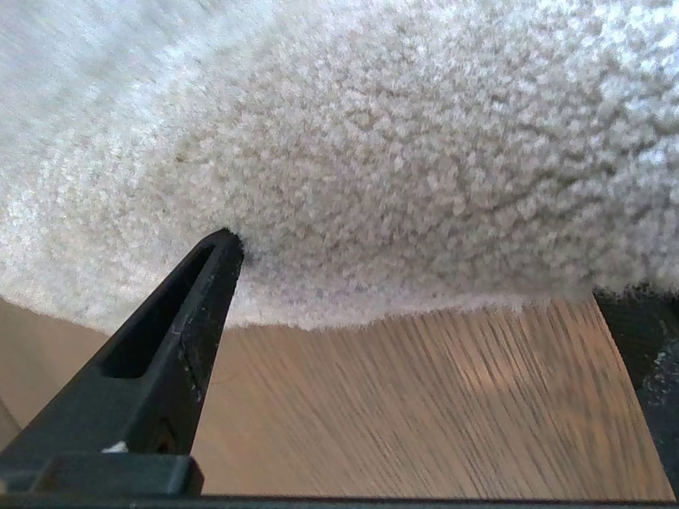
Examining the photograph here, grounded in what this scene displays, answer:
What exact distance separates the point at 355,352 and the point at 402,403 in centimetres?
3.0

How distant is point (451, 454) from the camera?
0.186 meters

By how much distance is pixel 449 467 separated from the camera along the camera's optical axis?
18.8 cm

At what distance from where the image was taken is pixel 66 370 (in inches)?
16.73

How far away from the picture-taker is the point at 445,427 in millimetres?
184

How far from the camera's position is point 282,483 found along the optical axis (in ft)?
0.883

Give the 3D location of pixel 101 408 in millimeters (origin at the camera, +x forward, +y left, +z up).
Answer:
(70, 35, -23)

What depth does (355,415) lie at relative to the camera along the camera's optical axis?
0.213 m

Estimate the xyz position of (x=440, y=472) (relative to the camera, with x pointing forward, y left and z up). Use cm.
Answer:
(19.2, -4.4, -9.4)

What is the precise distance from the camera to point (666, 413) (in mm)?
78

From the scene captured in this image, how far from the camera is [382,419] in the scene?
0.668ft

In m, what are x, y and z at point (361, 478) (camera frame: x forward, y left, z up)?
(0.222, -0.011, -0.111)

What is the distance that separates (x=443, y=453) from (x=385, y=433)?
29mm

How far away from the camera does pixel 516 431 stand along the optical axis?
0.166m
